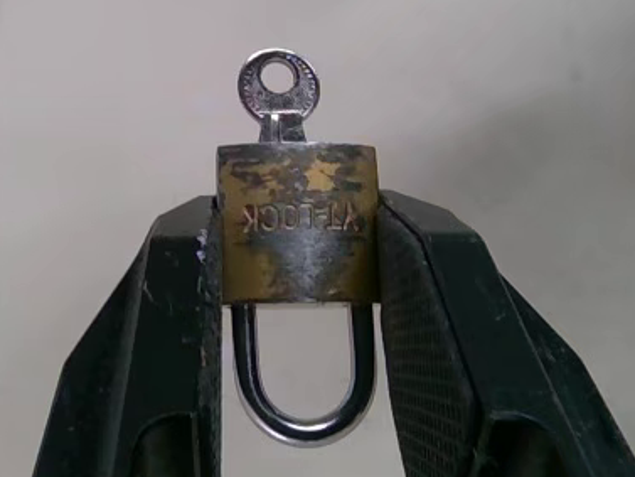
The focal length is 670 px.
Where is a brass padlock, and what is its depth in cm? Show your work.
Position in the image: (297, 199)
Edge pixels: (298, 56), (298, 444)
Apparent size = 444 - 56 = 388 px
Physical size: about 5.9 cm
Distance from the camera = focal length * physical size / apparent size = 670 * 5.9 / 388 = 10.2 cm
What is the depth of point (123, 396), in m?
0.061
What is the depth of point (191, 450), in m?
0.061
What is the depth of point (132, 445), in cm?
5.8
